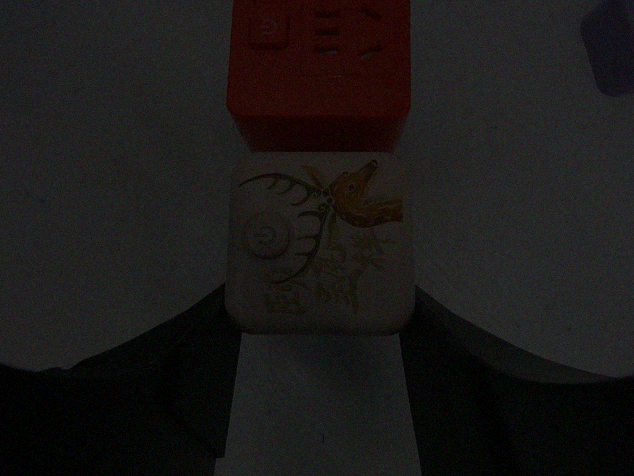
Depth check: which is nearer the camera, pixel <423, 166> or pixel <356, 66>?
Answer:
pixel <356, 66>
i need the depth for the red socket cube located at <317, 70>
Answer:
4.8 inches
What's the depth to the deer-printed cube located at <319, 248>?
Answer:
4.4 inches
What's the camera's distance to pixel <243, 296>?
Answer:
4.4 inches
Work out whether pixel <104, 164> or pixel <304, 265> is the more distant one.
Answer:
pixel <104, 164>
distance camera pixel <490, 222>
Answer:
8.3 inches
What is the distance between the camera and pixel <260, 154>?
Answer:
4.7 inches
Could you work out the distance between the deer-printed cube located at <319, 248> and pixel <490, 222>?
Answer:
5.3 inches
